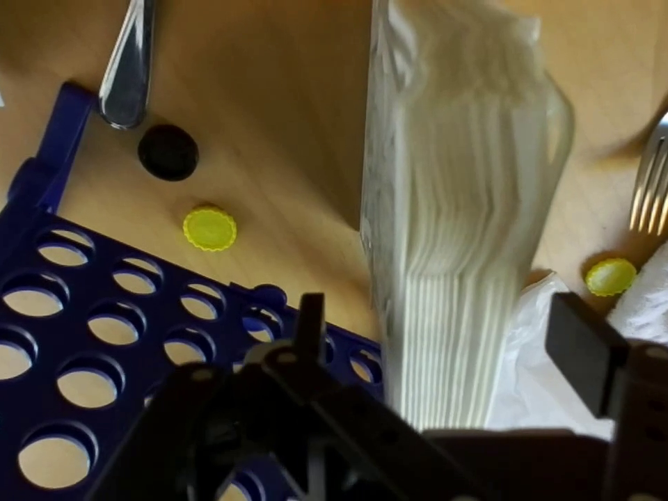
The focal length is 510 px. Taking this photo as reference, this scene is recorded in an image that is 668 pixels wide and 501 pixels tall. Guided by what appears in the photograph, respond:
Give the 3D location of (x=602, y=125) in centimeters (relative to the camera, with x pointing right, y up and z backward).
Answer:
(14.9, 6.9, -27.9)

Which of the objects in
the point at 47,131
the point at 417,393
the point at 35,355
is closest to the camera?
the point at 417,393

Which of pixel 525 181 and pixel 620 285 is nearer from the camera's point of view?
pixel 525 181

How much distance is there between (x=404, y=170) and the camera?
10.4cm

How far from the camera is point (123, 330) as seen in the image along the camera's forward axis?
0.255m

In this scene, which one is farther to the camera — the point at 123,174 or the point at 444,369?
the point at 123,174

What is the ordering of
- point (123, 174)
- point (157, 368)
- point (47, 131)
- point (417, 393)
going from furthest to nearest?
point (123, 174), point (47, 131), point (157, 368), point (417, 393)

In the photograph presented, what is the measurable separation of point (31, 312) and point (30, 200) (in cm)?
5.8

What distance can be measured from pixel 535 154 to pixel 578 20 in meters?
0.187

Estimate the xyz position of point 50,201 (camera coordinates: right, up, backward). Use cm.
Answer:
(-15.6, 2.7, -28.6)

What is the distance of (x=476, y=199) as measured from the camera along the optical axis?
108 mm

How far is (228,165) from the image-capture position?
0.994 feet

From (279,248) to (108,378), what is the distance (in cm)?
14.3

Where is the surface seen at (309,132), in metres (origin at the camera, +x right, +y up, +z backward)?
(-0.014, 0.066, -0.288)

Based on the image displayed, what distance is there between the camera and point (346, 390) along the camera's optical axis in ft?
0.324

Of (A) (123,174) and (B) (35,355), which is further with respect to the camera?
(A) (123,174)

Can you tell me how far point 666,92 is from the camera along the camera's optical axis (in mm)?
264

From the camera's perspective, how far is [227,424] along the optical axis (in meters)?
0.110

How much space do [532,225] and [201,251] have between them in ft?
0.883

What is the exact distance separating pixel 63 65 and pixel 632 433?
0.287 metres

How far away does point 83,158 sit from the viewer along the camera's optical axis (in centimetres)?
30.1

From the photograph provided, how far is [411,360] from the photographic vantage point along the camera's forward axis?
0.458ft

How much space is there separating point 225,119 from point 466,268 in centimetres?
20.2
